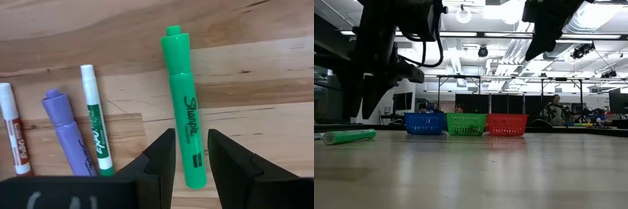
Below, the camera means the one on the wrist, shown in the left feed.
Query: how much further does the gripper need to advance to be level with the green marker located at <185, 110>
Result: 2.2 centimetres
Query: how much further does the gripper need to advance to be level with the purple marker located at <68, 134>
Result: 3.8 centimetres
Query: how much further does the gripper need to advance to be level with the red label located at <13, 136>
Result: 5.4 centimetres
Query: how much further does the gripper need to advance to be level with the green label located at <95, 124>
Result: 4.0 centimetres
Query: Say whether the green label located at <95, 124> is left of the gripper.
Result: Yes
